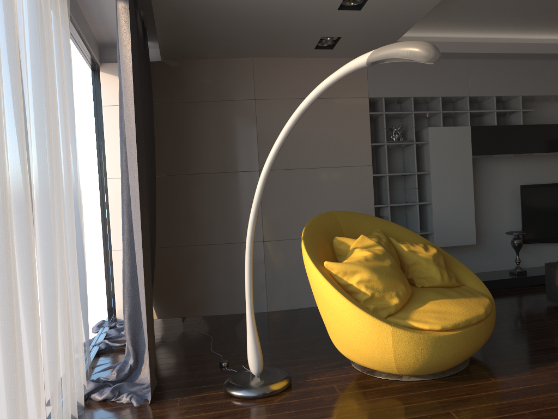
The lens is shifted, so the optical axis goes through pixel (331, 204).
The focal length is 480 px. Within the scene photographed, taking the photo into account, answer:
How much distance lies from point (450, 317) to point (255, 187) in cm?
255

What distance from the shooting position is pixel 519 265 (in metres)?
5.43

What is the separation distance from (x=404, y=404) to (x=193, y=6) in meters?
2.92

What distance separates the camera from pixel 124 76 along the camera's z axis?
2736mm

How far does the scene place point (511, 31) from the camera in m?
4.91

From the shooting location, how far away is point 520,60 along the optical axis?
530 cm

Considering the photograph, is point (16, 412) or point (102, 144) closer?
point (16, 412)

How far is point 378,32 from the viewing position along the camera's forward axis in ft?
13.6

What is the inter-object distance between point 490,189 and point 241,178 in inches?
115

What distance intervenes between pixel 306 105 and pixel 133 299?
169cm

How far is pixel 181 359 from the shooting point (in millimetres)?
3452

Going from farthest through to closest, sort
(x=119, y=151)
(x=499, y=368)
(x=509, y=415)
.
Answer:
(x=119, y=151) > (x=499, y=368) > (x=509, y=415)

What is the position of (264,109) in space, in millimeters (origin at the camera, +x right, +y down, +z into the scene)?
(-663, -929, 4703)

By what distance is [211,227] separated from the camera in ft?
15.4

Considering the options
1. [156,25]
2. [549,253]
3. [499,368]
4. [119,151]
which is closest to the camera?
[499,368]

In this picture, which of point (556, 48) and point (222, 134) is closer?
point (222, 134)

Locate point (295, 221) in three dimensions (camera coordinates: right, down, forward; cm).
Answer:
(-37, 16, 478)

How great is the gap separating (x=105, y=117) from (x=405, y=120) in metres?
3.05

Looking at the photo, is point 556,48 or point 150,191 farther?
point 556,48

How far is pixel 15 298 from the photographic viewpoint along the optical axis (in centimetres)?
175

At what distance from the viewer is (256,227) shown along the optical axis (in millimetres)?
4714

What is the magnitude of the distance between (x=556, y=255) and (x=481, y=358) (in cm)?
326

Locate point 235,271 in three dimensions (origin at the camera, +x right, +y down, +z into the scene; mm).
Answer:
(-945, 655, 4714)
